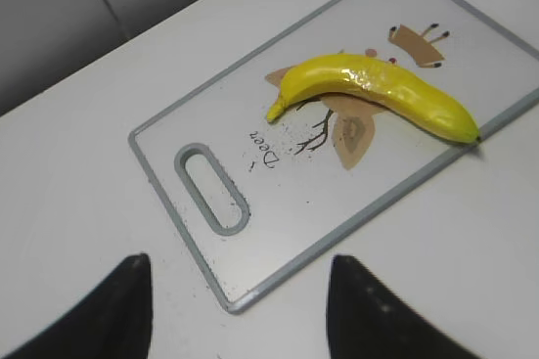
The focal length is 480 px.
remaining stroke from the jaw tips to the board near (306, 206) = 283 mm.
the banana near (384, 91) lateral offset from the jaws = 132 mm right.
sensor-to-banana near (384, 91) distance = 425 mm.
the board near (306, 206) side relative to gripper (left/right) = Right.
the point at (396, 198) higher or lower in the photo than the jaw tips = Higher.
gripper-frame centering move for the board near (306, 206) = 63 mm right, then 112 mm down.
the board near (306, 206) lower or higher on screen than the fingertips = Higher.
